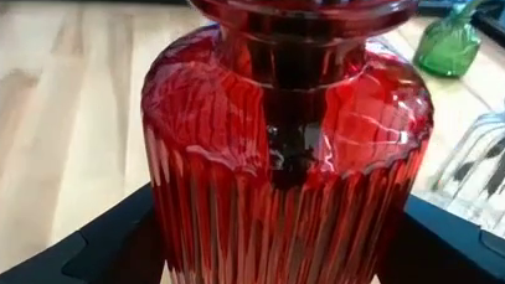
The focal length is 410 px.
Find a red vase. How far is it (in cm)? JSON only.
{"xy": [287, 110], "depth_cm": 6.4}
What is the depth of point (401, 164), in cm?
6.6
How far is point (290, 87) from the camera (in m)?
0.07
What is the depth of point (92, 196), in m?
0.29
